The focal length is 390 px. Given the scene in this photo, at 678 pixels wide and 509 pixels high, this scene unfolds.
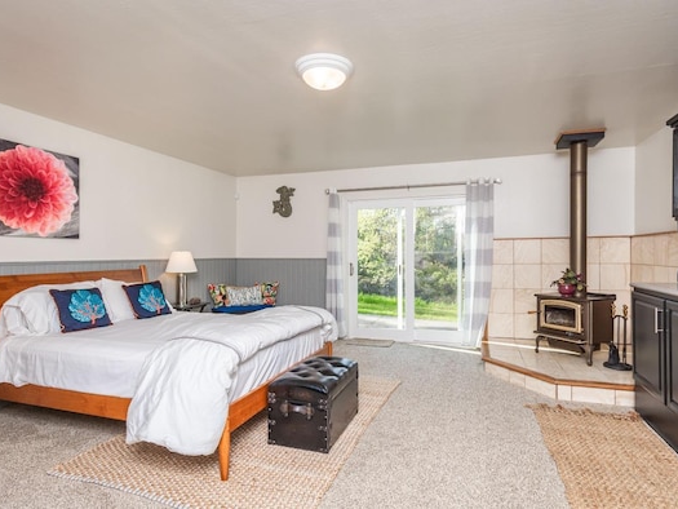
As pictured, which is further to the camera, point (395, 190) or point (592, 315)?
point (395, 190)

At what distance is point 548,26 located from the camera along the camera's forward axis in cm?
200

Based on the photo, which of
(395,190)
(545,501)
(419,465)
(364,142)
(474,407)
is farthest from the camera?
(395,190)

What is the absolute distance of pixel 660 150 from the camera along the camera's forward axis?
366 cm

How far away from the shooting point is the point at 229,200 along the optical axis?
19.5 ft

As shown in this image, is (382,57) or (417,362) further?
(417,362)

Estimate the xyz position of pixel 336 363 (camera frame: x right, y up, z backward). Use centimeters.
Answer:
(-1, -80, -288)

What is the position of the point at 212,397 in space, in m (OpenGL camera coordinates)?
(-0.65, -0.74, -2.07)

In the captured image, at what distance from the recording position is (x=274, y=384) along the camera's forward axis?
246cm

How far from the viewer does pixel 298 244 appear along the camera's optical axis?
5.80 m

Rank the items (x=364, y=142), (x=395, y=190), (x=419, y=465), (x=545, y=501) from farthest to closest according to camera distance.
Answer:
(x=395, y=190) > (x=364, y=142) > (x=419, y=465) > (x=545, y=501)

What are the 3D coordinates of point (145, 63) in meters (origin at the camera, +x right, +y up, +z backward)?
(-1.18, 1.17, -2.47)

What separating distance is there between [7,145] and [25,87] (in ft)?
2.04

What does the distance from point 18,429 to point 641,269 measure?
5599 millimetres

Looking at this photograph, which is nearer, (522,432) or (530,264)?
(522,432)

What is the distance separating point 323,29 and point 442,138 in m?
2.26

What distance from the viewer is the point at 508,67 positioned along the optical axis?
2465 mm

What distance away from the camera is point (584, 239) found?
3.93 m

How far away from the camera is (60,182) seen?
3.61m

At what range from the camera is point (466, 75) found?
2576 mm

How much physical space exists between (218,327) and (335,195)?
315 cm

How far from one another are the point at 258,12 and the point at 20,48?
1.46 metres

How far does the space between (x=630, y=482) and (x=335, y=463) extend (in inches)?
62.5
